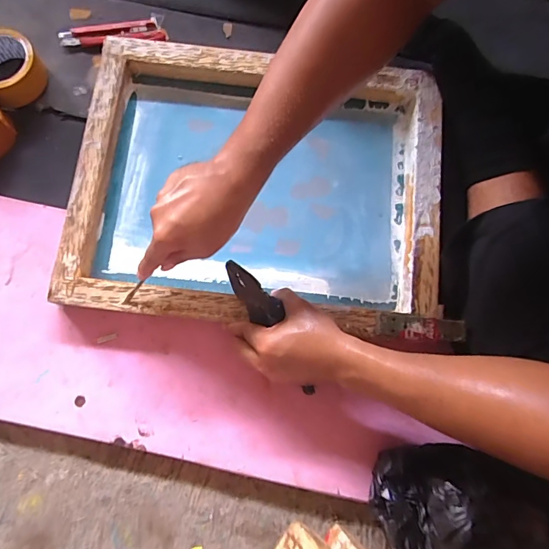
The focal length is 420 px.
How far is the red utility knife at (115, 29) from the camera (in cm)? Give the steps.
Edges: (58, 38), (161, 28)
Real span across the view ≈ 15.6 cm
Apparent span = √((161 − 58)² + (38 − 28)²) = 103 px
Distance from the camera = focal length × real span ÷ apparent span = 420 × 15.6 ÷ 103 = 63.6 cm
